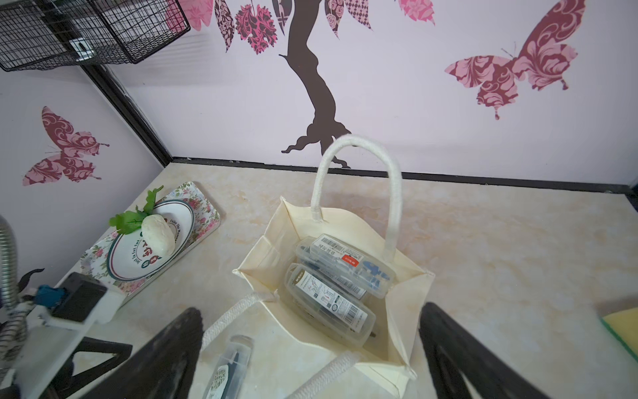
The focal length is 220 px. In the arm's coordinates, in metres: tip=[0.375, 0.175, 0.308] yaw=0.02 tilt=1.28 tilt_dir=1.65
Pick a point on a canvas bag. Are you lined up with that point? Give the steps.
Canvas bag: pixel (408, 286)
Spot straight below the gripper: below the image
Offset right in the image ≈ 0.075 m
Offset up in the image ≈ 0.075 m
Image right, in the arm's axes = (cos(yaw), sin(yaw)) = (cos(0.02), sin(0.02)) = (1.000, 0.020)
Image up, in the arm's axes = (-sin(yaw), cos(yaw)) = (-0.020, 1.000)
Move = offset right × image right + offset up × image up = 0.075 × (1.000, 0.020) + 0.075 × (-0.020, 1.000) = (0.073, 0.076) m
New position = tip + move = (0.375, 0.175) + (0.073, 0.076) = (0.448, 0.251) m
Distance to move = √(0.073² + 0.076²) = 0.105 m
Lined up (within 0.02 m)? 0.105 ≥ 0.02, so no
